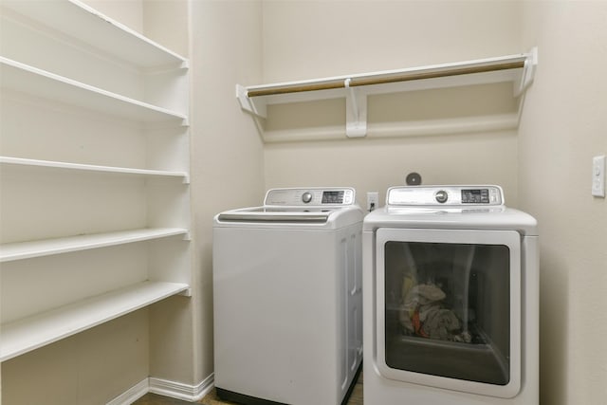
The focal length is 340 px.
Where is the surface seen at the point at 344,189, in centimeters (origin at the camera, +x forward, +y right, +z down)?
(209, 26, -8)

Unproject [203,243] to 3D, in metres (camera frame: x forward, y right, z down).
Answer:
(1.85, -0.55, 0.22)

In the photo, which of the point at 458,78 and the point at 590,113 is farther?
the point at 458,78

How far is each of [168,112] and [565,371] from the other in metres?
2.00

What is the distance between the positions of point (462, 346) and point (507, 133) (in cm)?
138

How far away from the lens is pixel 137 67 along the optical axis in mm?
1815

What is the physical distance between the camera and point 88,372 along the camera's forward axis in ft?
5.07

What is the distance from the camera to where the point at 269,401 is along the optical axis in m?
1.66

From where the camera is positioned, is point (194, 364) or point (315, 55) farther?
point (315, 55)

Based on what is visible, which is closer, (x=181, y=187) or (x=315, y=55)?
(x=181, y=187)

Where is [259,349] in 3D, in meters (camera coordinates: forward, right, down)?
(1.66, -0.22, 0.72)

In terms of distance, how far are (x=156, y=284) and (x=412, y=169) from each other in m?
1.71

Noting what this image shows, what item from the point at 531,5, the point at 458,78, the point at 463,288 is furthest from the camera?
the point at 458,78

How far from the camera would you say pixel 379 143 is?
91.4 inches

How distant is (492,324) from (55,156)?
1910 mm

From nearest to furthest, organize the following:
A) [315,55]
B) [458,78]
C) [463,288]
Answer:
[463,288] → [458,78] → [315,55]

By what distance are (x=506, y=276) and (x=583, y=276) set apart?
23 cm

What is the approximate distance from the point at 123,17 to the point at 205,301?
1.55m

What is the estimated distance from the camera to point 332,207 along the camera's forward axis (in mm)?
2012

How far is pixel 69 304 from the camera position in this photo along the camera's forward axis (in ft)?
4.82

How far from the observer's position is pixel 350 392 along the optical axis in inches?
70.0

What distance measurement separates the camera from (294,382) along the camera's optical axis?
160cm

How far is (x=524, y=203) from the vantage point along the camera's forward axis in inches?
75.7
